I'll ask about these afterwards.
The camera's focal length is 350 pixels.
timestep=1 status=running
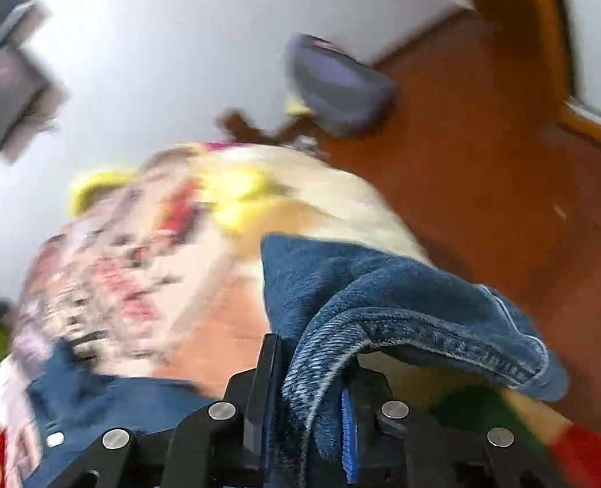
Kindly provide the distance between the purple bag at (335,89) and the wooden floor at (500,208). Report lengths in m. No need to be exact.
Around 0.79 meters

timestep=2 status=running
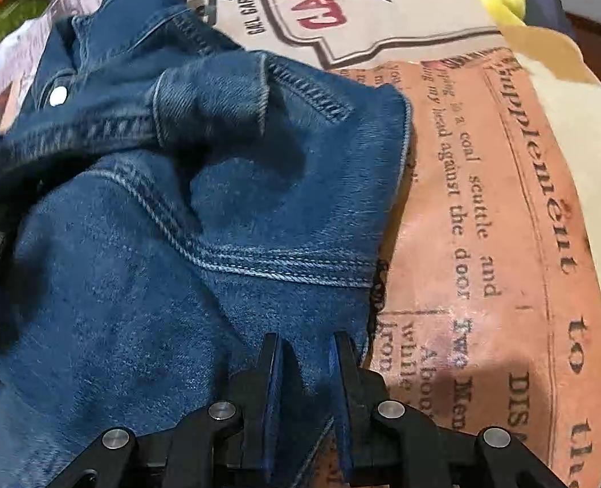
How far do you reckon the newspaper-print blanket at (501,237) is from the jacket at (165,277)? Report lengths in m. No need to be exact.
Around 0.14 meters

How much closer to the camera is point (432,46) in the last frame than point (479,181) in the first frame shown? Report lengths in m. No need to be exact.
0.72 meters

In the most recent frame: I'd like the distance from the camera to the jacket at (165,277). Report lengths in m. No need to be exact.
Around 0.12 meters

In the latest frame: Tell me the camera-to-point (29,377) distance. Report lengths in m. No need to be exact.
Around 0.10 meters

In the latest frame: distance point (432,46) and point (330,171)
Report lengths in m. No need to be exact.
Around 0.14 meters

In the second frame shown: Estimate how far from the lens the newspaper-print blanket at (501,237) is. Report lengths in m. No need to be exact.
Around 0.14 meters

